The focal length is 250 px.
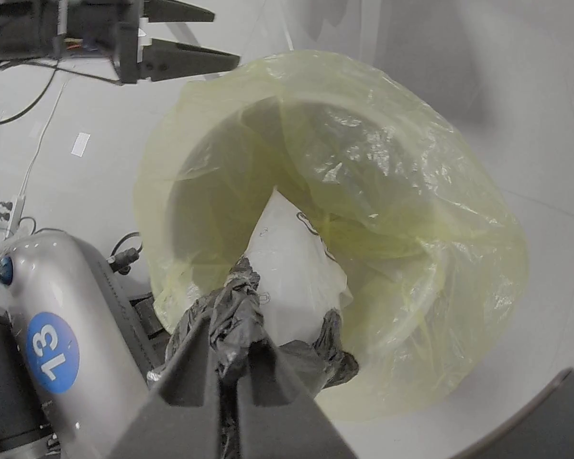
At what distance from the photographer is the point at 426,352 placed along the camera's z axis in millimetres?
369

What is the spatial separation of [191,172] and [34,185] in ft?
2.85

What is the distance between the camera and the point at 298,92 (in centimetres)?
18.0

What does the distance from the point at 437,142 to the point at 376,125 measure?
0.150 ft

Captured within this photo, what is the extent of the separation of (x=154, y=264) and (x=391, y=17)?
668mm

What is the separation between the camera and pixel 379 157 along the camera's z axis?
18.8 cm

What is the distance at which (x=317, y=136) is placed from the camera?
0.20m

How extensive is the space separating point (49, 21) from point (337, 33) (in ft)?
1.81

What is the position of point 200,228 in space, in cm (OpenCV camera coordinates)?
(-8.0, 0.0, 22.2)

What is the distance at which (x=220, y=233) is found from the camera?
24.5 centimetres

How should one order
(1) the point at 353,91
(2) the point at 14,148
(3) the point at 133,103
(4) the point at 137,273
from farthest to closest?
1. (2) the point at 14,148
2. (3) the point at 133,103
3. (4) the point at 137,273
4. (1) the point at 353,91

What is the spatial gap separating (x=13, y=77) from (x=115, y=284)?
175.9cm

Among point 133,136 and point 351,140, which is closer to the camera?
point 351,140

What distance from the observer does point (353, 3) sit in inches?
17.97

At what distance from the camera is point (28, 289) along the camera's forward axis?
0.20 meters

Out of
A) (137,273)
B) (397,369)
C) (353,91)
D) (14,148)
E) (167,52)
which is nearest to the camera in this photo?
(167,52)

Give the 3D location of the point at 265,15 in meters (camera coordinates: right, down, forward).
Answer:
(-0.026, -0.545, 0.494)

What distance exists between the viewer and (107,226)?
19.47 inches

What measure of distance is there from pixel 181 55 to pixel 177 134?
0.07 meters

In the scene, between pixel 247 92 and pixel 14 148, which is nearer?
pixel 247 92

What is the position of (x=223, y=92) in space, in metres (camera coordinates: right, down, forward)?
(-0.051, -0.117, 0.186)

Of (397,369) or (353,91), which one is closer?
(353,91)

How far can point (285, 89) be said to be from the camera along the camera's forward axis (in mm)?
180
